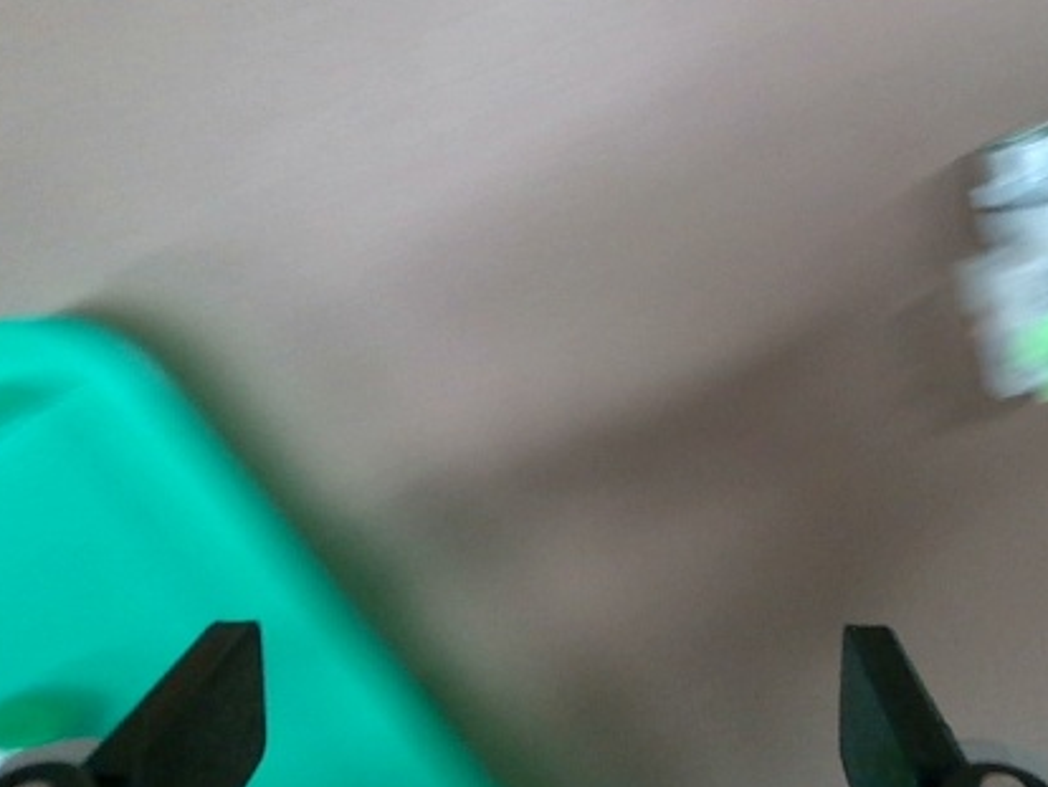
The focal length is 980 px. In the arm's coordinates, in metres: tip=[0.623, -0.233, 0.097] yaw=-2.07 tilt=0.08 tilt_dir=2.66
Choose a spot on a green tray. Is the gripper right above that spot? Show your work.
Green tray: at (29, 525)
Going straight down, the gripper lands at: (579, 441)
Gap right in the picture ≈ -0.152 m
Gap up in the picture ≈ -0.020 m
Picture right, in the arm's axes = (cos(yaw), sin(yaw)) = (cos(-2.07), sin(-2.07)) = (-0.479, -0.878)
Picture up, in the arm's axes = (-sin(yaw), cos(yaw)) = (0.878, -0.479)
Move = gap right · picture right + gap up · picture up = -0.152 · (-0.479, -0.878) + (-0.020) · (0.878, -0.479) = (0.055, 0.143) m
Goal = tip + move = (0.623, -0.233) + (0.055, 0.143) = (0.678, -0.090) m
Distance to move = √(0.055² + 0.143²) = 0.153 m
Lined up (within 0.02 m)? 0.153 ≥ 0.02, so no
